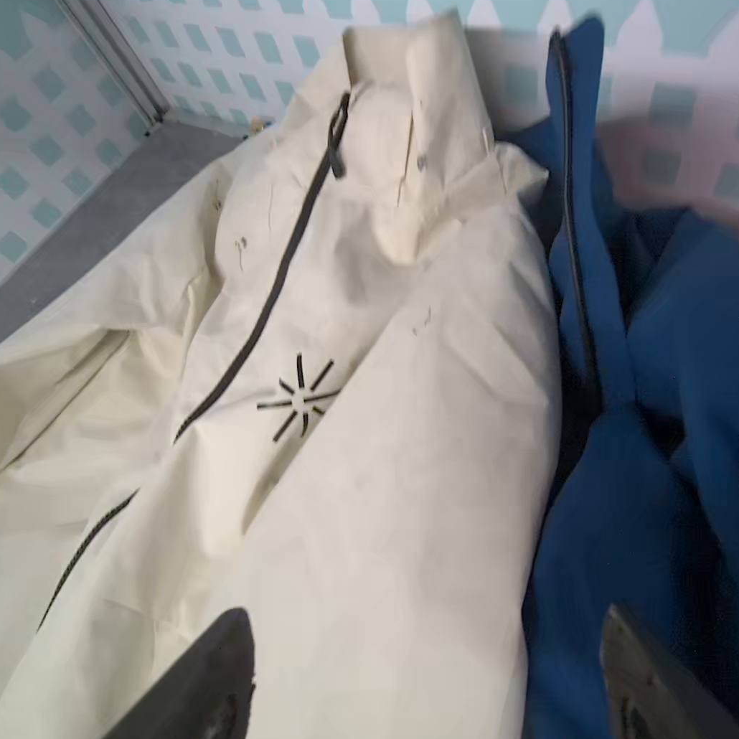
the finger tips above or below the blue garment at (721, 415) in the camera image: below
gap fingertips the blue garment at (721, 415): 4.0 inches
